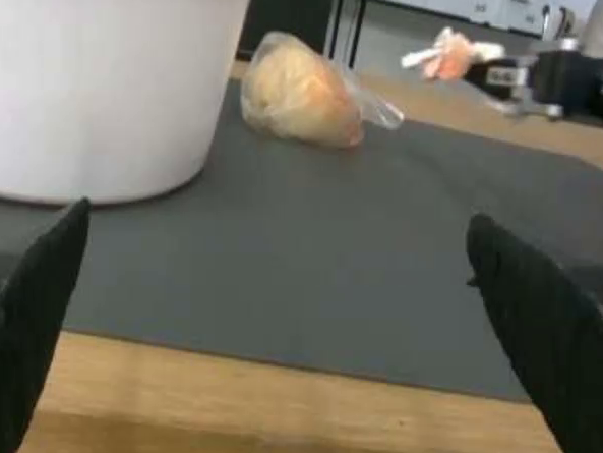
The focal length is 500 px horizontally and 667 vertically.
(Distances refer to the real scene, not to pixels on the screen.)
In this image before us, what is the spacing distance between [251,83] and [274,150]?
0.154ft

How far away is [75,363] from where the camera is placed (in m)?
0.156

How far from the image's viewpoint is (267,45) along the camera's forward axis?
0.392 meters

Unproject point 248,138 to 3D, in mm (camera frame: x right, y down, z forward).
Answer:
(-41, -50, 373)

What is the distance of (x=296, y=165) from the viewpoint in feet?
1.149

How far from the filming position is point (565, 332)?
0.101 meters

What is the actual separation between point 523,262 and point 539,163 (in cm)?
49.9

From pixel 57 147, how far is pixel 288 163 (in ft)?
0.577

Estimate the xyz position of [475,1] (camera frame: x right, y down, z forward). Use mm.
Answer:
(1050, -1033, 3168)

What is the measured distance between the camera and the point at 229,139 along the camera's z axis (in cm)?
35.8

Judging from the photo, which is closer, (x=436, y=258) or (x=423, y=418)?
(x=423, y=418)

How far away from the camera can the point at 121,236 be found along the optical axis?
21.9 cm

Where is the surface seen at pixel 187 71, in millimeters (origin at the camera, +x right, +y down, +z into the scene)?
(-54, -55, 229)

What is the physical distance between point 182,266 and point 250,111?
183 mm

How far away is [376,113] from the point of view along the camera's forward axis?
0.430 meters

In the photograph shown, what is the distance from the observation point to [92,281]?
0.188 m

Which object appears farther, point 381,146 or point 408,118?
point 408,118

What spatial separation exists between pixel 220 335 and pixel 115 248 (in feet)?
0.201

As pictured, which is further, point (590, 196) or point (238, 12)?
point (590, 196)

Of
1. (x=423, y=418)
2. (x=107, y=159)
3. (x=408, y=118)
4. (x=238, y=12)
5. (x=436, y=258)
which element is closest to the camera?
(x=423, y=418)

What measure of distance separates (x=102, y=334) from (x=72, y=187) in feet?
0.233

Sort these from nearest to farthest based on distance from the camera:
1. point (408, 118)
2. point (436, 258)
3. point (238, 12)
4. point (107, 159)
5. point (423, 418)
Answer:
1. point (423, 418)
2. point (107, 159)
3. point (238, 12)
4. point (436, 258)
5. point (408, 118)

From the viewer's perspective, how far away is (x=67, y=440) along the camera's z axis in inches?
5.68
